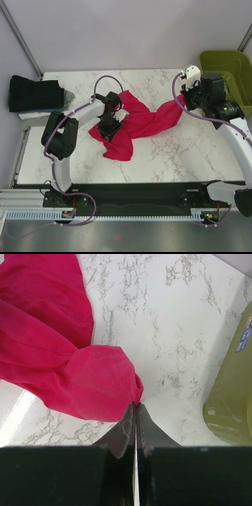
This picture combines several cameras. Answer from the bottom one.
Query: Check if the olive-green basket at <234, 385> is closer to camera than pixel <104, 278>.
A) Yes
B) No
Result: A)
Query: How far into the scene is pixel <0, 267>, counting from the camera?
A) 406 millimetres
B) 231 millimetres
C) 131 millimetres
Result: A)
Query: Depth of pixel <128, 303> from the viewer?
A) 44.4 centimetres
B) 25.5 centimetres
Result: A)
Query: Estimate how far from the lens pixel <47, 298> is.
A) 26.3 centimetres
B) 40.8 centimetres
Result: B)
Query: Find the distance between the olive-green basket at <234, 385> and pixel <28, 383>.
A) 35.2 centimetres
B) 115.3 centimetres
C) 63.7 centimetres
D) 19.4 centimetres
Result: A)
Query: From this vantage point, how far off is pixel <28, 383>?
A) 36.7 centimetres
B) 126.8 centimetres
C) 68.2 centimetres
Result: A)
